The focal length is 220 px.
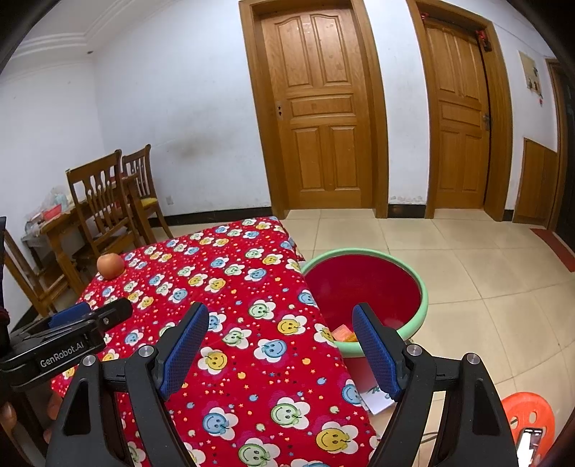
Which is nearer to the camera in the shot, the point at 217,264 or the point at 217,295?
the point at 217,295

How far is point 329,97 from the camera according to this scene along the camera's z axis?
4.861 feet

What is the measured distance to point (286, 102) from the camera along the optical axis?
5.179 feet

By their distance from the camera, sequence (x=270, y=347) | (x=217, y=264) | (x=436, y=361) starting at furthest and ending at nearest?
(x=217, y=264) > (x=270, y=347) > (x=436, y=361)

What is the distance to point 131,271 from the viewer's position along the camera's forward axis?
0.457 m

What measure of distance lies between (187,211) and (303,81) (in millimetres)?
1654

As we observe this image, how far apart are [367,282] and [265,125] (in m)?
1.537

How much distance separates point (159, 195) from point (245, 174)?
41.32 inches

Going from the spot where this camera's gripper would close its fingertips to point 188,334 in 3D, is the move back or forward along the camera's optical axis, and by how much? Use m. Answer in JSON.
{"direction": "back", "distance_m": 0.041}

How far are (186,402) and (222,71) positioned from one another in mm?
1979

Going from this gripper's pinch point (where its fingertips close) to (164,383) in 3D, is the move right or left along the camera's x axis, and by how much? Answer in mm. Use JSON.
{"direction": "left", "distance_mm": 44}

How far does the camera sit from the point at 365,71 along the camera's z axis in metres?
1.255

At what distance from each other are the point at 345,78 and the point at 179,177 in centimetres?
175.0

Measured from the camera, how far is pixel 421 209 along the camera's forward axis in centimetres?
158.0

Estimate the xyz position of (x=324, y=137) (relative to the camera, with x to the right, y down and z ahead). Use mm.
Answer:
(350, -906, 1676)

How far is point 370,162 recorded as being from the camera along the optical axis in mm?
1693

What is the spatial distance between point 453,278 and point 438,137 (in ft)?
3.563

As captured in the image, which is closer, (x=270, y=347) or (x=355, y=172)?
(x=270, y=347)

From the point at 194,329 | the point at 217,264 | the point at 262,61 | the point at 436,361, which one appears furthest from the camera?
the point at 262,61

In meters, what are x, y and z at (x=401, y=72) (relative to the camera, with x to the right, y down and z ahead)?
(0.863, -1.254, 1.058)

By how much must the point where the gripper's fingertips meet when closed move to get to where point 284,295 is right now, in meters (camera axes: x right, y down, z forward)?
(0.002, 0.037, 0.194)

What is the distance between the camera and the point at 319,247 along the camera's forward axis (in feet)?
4.847

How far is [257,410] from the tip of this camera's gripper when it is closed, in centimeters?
14.2

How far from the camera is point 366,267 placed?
1.469 ft

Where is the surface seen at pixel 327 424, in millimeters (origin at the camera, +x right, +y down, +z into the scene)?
(42, 168, 155)

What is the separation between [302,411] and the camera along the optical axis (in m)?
0.173

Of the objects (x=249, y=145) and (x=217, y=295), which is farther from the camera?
(x=249, y=145)
